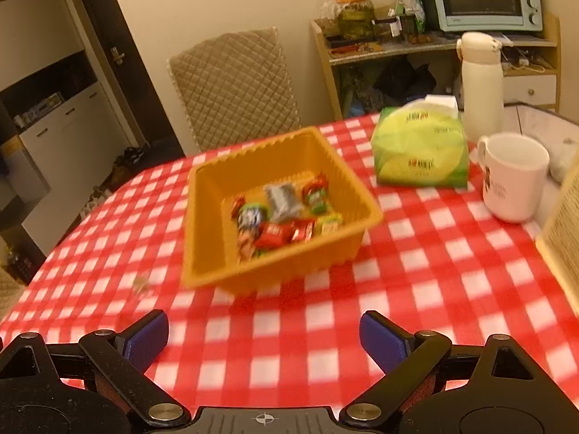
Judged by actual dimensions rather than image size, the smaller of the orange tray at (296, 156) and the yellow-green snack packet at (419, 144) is the yellow-green snack packet.
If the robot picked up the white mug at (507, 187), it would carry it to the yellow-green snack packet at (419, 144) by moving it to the left in the frame.
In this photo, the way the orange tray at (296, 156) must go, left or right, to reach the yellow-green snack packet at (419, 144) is right.
